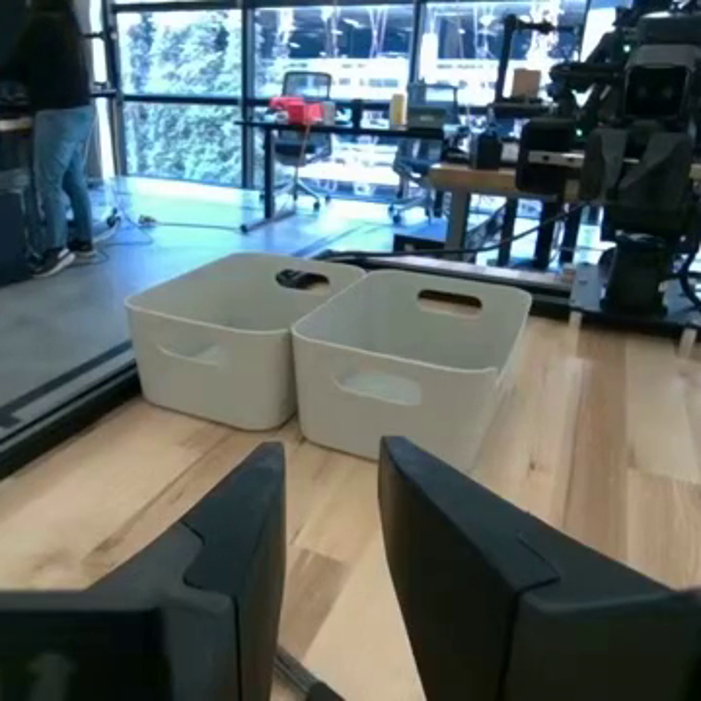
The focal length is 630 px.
Question: Relative to the gripper, how far over to the left or right is the white bin near (x=197, y=367)?
Answer: Left by 6.5 centimetres

Question: Advance the TCP 20 centimetres along its approach direction: would it remain short of the white bin near (x=197, y=367)?
Answer: Yes

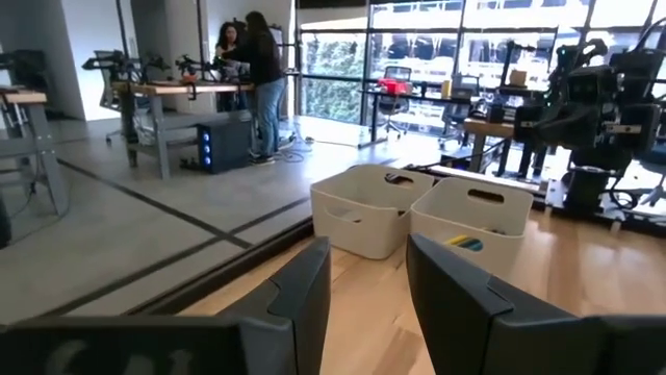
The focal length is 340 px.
Question: Advance the TCP 10 centimetres along its approach direction: would it remain short of the white plastic bin near (x=359, y=230)?
Answer: Yes

